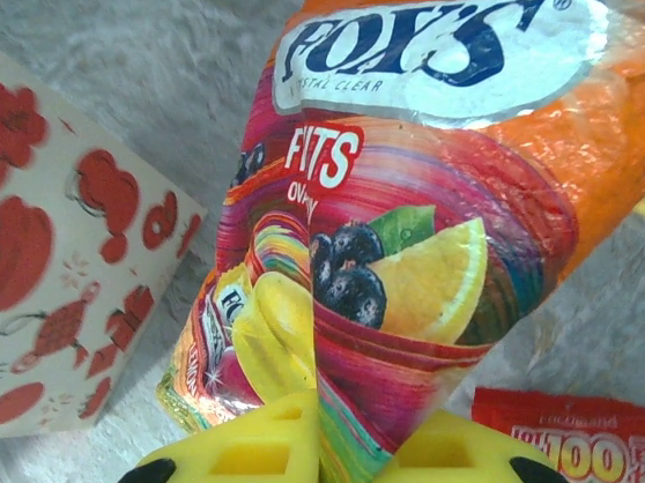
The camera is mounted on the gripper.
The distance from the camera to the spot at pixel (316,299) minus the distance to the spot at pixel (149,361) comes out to -31.2 centimetres.
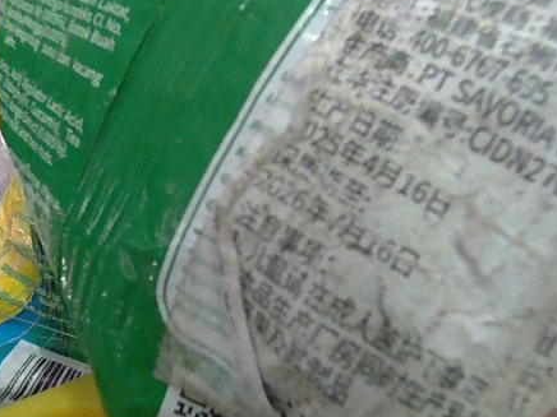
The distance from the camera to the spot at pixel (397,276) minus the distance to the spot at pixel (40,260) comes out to -4.5 centimetres.
